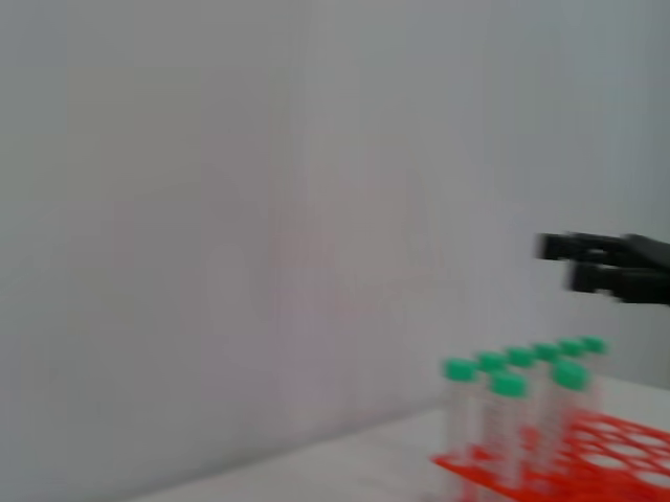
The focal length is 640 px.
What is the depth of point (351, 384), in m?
0.616
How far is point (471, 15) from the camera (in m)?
0.703
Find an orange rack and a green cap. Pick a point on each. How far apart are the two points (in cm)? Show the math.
Orange rack: pixel (601, 450), depth ≈ 47.2 cm
Green cap: pixel (571, 375), depth ≈ 47.6 cm
Difference across the image ≈ 5.7 cm
Depth difference = 47.6 − 47.2 = 0.4 cm
Distance = √(difference across the image² + depth difference²) = √(5.7² + 0.4²) = 5.7 cm
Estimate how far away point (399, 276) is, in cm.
65.4
